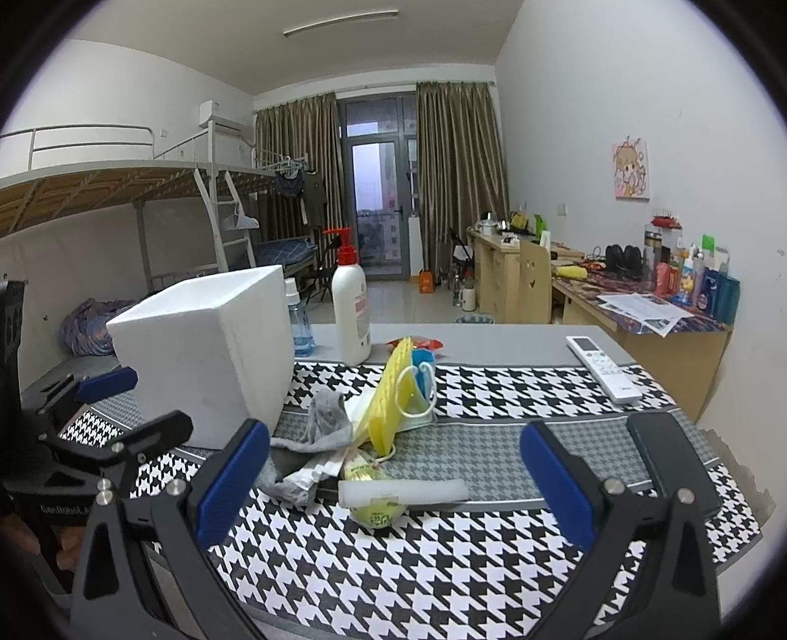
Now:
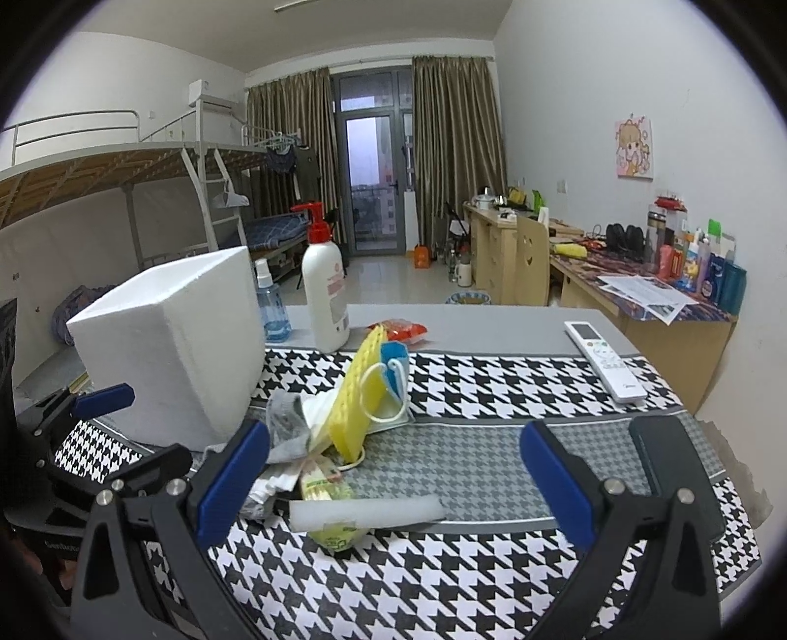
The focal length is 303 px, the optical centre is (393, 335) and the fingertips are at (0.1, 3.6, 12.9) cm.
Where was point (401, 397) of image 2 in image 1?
[428, 397]
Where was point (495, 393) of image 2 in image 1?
[506, 398]
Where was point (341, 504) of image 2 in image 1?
[384, 482]
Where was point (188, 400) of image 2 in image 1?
[237, 399]
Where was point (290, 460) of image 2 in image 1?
[336, 448]
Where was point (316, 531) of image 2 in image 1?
[364, 507]
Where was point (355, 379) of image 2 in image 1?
[390, 380]
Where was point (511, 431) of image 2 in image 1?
[521, 428]
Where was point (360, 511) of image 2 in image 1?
[401, 489]
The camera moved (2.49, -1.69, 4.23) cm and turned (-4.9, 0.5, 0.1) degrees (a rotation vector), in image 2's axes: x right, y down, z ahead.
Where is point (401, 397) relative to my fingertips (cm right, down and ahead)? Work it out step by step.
Match in image 1: (428, 397)
Lens distortion: small
With the camera's turn undone = (428, 397) rotated by (4.9, -0.5, -0.1) degrees = (425, 370)
Parallax in y = 370 - 397 = -27 px
Pixels from centre = 370 - 335 = 35 px
Depth = (focal length * move down - pixels from centre * move ahead) / parallax = (303 * (-1.69) - 35 * 4.23) / (-27) = (-512.07 - 148.05) / (-27) = -660.12 / (-27) = 24.4 cm
Right of the camera = (x - centre x) * depth / focal length = (401 - 393) * 24.4 / 303 = 0.6 cm
Down from the camera = (y - centre y) * depth / focal length = (397 - 335) * 24.4 / 303 = 5.0 cm
Offset = (right, down, depth) - fingertips = (0.6, 5.0, 24.4) - (0.1, 3.6, 12.9) = (0.5, 1.4, 11.5) cm
Between the fingers? no
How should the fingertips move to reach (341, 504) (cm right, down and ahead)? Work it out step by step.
Match in image 1: (384, 482)
Lens distortion: too large to triangulate
Depth ≈ 16.6 cm
Right of the camera ≈ -3.3 cm
Down from the camera ≈ 10.5 cm
Offset = (right, down, depth) - fingertips = (-3.3, 10.5, 16.6) - (0.1, 3.6, 12.9) = (-3.4, 6.9, 3.7) cm
Between the fingers? no
